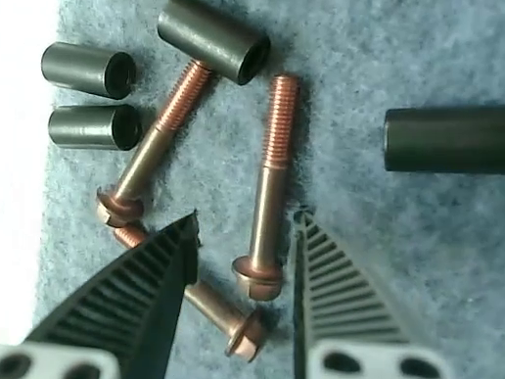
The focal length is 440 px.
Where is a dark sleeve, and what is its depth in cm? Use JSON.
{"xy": [213, 36], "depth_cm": 13.8}
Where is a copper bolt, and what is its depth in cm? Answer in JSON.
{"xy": [267, 176], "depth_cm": 14.4}
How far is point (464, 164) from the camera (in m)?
0.11
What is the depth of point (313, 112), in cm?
14.2
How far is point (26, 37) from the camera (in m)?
0.20
